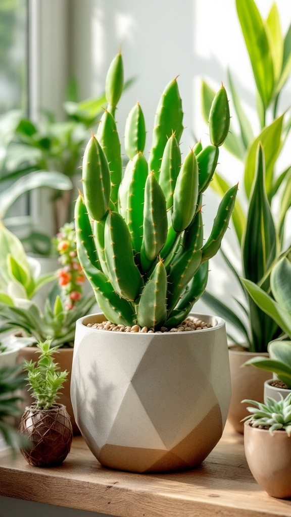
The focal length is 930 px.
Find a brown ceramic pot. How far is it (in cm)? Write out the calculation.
Position in the image: (244, 386)
Endpoints: (238, 431), (248, 352)
Size in the image = √((248 - 238)² + (431 - 352)²) = 80 px
True size ≈ 10.2 cm
Distance from the camera = focal length × true size / size in the image = 930 × 10.2 / 80 = 118.6 cm
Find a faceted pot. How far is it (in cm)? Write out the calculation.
Position in the image: (150, 395)
Endpoints: (70, 393), (229, 396)
Size in the image = √((229 - 70)² + (396 - 393)²) = 159 px
True size ≈ 17.2 cm
Distance from the camera = focal length × true size / size in the image = 930 × 17.2 / 159 = 100.6 cm
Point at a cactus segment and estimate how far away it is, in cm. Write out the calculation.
Position in the image: (166, 124)
Endpoints: (157, 178), (175, 79)
Size in the image = √((175 - 157)² + (178 - 79)²) = 101 px
True size ≈ 11.7 cm
Distance from the camera = focal length × true size / size in the image = 930 × 11.7 / 101 = 107.7 cm
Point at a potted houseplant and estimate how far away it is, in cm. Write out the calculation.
Position in the image: (148, 294)
Endpoints: (120, 58), (148, 471)
Size in the image = √((148 - 120)² + (471 - 58)²) = 414 px
True size ≈ 45.4 cm
Distance from the camera = focal length × true size / size in the image = 930 × 45.4 / 414 = 102.0 cm
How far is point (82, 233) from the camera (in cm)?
107.6
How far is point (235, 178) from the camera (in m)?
1.542
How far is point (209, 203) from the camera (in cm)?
157.3
